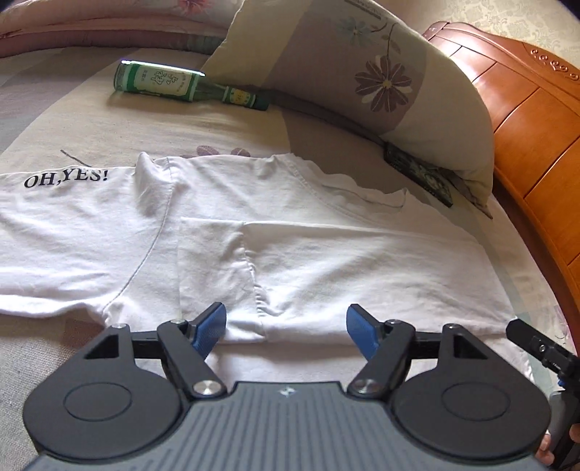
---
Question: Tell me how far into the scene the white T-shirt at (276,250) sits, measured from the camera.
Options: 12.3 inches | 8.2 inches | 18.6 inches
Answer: 8.2 inches

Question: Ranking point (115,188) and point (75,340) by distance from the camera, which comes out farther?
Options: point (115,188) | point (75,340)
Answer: point (115,188)

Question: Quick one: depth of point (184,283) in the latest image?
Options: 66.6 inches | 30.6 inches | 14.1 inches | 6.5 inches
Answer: 6.5 inches

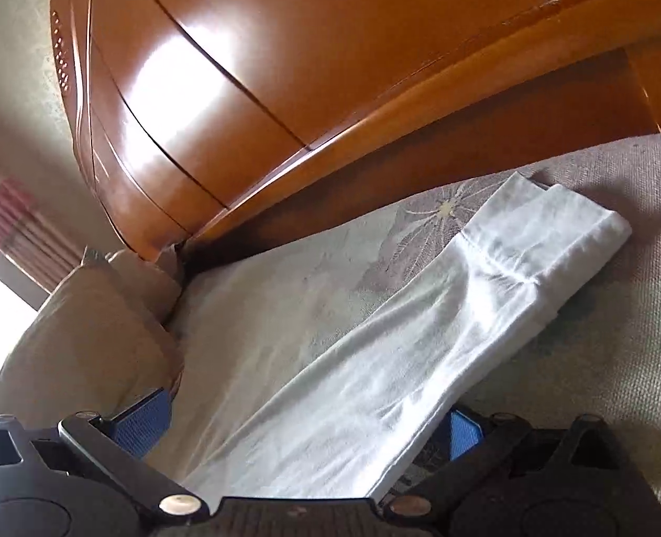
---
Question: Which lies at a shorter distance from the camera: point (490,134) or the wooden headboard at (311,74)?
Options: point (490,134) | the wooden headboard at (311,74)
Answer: point (490,134)

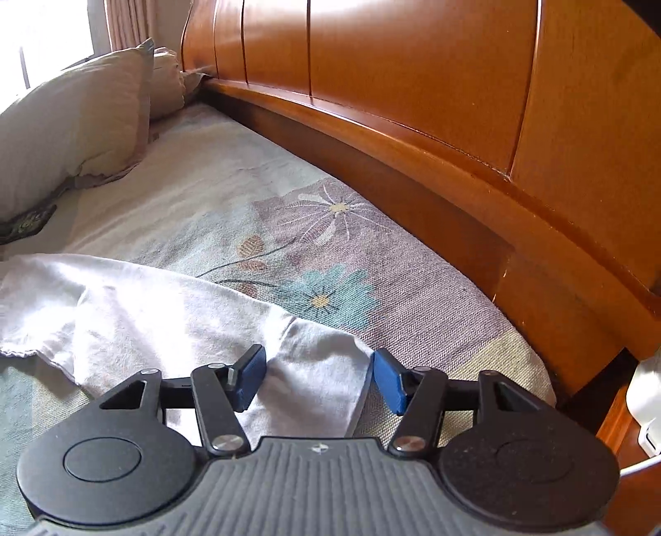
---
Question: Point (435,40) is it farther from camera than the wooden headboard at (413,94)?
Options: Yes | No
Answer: No

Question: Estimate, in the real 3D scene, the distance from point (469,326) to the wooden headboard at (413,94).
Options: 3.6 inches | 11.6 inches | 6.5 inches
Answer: 6.5 inches

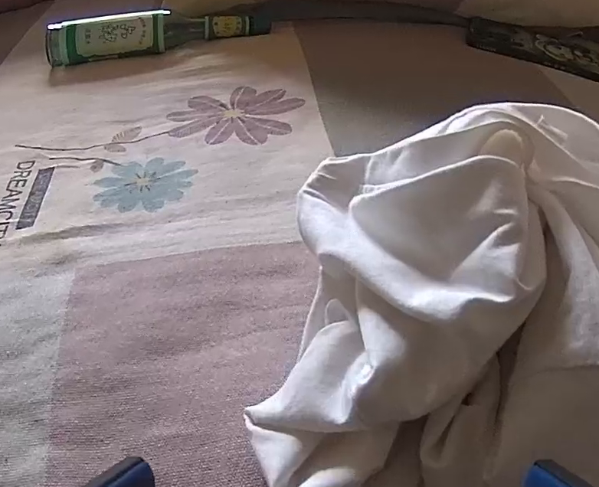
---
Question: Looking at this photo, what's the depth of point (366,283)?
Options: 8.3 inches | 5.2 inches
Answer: 8.3 inches

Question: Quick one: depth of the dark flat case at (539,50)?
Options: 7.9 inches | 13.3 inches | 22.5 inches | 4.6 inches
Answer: 22.5 inches

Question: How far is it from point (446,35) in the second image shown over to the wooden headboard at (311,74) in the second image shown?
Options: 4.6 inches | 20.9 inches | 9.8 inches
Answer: 4.6 inches

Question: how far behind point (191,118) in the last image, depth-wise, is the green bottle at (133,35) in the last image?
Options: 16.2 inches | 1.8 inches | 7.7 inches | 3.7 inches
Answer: 3.7 inches

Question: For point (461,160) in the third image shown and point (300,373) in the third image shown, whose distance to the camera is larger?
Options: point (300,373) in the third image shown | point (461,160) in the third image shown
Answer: point (461,160) in the third image shown

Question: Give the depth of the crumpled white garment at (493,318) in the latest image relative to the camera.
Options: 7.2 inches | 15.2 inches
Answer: 7.2 inches

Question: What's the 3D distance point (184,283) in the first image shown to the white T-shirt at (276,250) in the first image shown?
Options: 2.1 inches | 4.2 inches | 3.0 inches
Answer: 3.0 inches

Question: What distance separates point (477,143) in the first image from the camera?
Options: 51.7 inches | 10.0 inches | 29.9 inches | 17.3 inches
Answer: 17.3 inches

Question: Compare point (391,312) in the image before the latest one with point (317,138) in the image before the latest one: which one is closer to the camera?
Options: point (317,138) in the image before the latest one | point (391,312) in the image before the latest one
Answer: point (391,312) in the image before the latest one

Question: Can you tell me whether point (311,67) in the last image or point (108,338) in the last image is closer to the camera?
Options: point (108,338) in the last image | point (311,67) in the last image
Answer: point (108,338) in the last image

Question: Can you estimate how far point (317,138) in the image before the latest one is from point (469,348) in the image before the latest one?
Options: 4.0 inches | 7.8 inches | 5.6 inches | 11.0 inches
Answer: 11.0 inches

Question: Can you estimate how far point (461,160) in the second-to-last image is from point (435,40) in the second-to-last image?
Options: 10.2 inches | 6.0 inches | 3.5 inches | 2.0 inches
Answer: 3.5 inches

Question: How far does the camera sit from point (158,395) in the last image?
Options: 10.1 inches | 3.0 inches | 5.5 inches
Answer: 10.1 inches

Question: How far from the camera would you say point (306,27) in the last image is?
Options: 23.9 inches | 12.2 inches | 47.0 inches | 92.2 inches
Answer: 23.9 inches

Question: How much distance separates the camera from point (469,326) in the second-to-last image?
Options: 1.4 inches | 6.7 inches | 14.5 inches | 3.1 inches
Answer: 6.7 inches

